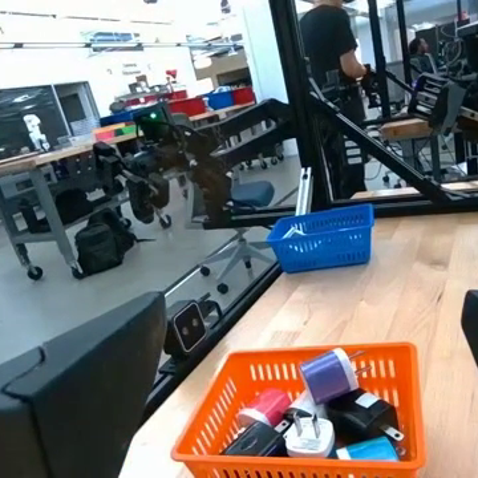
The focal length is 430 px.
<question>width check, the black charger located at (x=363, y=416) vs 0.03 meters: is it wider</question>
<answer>Yes.</answer>
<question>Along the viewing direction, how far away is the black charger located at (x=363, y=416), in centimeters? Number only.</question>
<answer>28.6</answer>
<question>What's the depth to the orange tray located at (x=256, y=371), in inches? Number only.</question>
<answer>13.6</answer>
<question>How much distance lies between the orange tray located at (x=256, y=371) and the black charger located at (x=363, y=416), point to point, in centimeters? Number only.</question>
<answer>9.5</answer>
